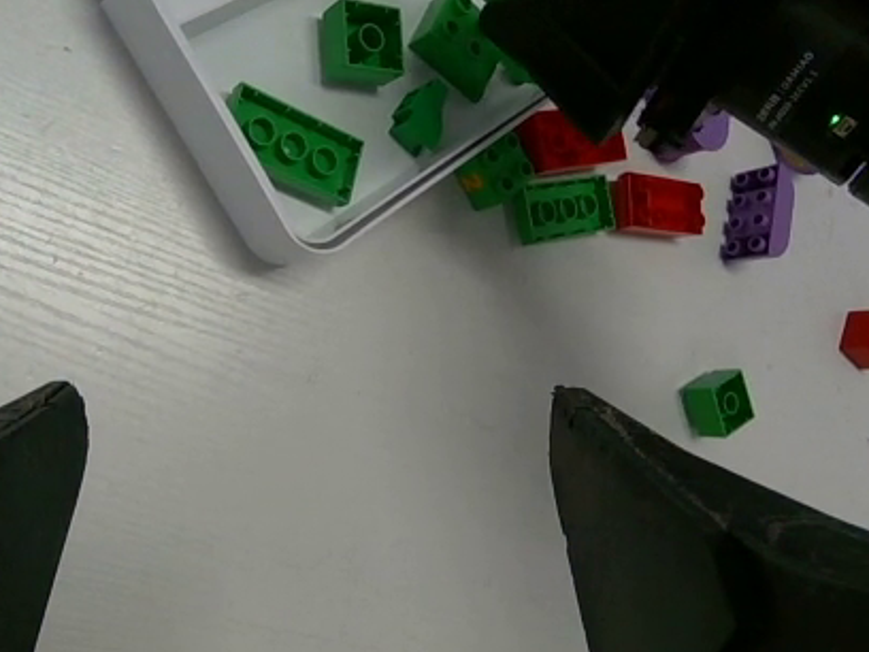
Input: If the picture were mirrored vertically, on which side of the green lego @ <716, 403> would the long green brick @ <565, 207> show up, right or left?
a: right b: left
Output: b: left
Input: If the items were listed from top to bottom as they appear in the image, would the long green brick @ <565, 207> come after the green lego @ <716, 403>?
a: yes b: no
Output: b: no
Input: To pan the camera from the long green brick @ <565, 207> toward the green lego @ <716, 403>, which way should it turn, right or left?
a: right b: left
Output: a: right
